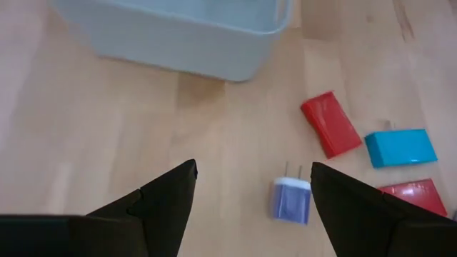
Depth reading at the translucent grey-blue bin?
From the viewpoint of this photo, the translucent grey-blue bin is 7 inches away.
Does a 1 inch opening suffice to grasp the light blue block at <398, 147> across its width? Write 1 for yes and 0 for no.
0
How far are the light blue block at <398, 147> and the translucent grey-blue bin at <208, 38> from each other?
The distance separating the light blue block at <398, 147> and the translucent grey-blue bin at <208, 38> is roughly 8 inches.
